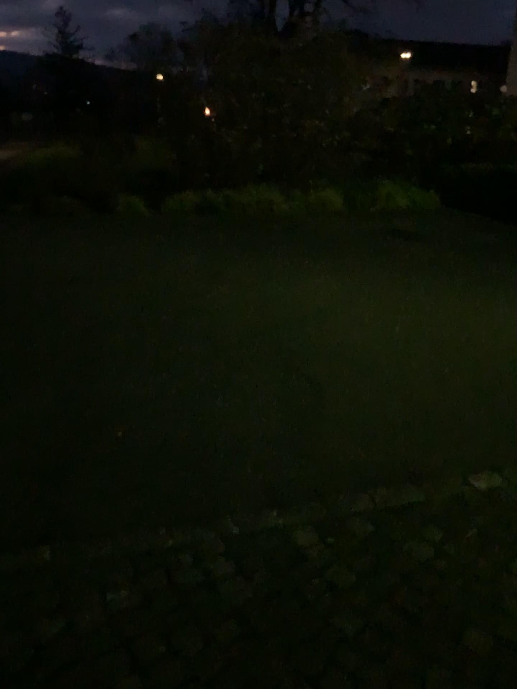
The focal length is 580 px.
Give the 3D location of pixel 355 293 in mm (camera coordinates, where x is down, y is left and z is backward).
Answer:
(-353, -793, -4672)

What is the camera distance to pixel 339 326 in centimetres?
400

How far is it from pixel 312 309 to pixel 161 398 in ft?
5.49

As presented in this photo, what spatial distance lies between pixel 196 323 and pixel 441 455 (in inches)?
79.0

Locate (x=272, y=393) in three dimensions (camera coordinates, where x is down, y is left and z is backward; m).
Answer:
(0.30, -0.08, -3.07)

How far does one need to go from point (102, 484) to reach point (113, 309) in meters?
2.14

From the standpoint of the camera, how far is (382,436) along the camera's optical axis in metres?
2.69

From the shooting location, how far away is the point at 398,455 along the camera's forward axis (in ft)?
8.34

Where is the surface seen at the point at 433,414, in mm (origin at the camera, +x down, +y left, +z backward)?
(386, -877, -2875)

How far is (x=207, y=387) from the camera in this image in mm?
3109

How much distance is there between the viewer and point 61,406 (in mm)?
2867

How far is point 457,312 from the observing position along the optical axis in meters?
4.34

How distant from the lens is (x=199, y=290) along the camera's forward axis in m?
4.71

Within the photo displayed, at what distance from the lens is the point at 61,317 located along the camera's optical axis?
13.3 feet

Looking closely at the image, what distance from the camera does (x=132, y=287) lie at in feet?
15.6

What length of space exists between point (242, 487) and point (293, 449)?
35 cm
